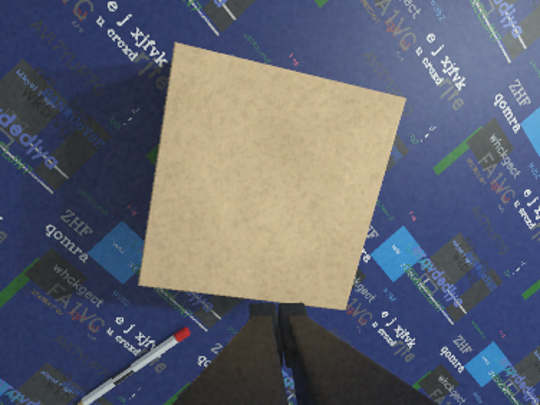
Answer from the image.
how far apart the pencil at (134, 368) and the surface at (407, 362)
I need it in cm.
25.9 centimetres
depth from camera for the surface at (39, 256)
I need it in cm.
28.4 centimetres
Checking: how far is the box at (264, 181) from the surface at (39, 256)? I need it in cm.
19.1 centimetres
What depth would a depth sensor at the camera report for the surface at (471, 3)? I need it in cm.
31.5 centimetres
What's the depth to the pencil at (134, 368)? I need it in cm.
31.4 centimetres
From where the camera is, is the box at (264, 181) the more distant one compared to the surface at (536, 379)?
no
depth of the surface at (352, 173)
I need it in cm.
24.5 centimetres
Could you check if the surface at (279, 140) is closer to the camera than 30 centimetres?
yes
